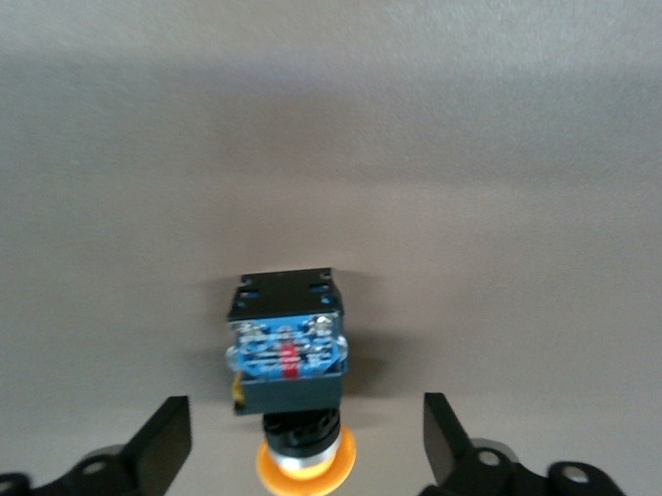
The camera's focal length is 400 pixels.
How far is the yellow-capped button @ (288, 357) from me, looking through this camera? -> 123 millimetres
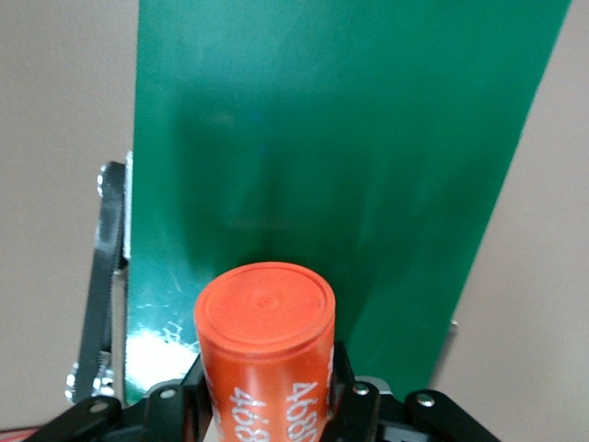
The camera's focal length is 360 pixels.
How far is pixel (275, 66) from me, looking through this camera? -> 128 millimetres
